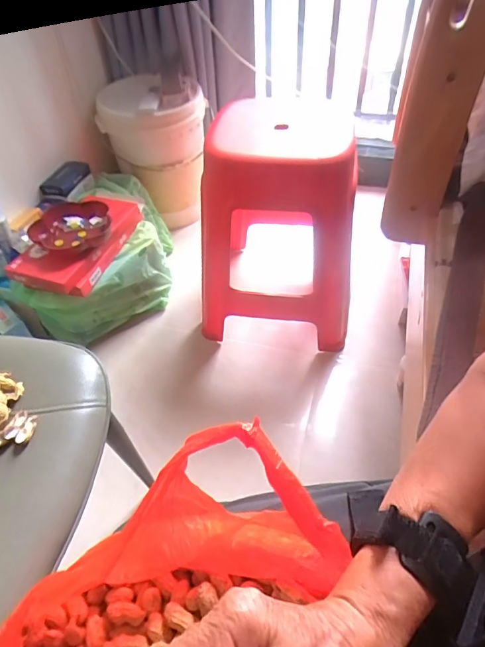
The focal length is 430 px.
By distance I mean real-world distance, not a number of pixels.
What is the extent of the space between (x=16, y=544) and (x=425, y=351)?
0.566m

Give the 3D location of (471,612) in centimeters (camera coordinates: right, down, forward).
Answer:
(12.9, 16.3, 24.4)

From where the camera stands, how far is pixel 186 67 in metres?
1.427

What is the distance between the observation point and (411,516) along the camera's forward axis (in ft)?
0.812

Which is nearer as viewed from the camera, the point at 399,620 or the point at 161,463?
the point at 399,620

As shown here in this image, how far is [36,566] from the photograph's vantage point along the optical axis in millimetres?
404

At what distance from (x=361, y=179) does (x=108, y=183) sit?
86.6 centimetres

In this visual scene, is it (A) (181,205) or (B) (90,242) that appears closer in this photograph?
(B) (90,242)

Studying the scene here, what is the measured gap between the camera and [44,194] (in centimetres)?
113.1

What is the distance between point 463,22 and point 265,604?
0.781m

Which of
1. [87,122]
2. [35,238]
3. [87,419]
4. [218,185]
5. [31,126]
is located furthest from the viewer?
[87,122]

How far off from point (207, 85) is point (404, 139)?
3.338 ft

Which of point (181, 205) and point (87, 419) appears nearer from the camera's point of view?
point (87, 419)

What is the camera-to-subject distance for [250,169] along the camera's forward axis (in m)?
0.767

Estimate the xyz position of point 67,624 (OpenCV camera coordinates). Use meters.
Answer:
(-0.134, 0.229, 0.329)

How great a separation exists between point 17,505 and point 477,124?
841 millimetres

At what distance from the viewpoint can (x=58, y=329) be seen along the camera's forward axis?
1.071m

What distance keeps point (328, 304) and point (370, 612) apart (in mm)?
807

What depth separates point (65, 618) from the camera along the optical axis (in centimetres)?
33.7

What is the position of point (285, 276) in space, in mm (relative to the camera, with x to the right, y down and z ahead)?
(124, -137, 1249)

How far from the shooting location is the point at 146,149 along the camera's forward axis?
1252 mm

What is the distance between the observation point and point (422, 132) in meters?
0.750

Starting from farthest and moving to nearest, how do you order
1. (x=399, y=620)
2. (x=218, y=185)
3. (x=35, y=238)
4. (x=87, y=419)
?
(x=35, y=238), (x=218, y=185), (x=87, y=419), (x=399, y=620)
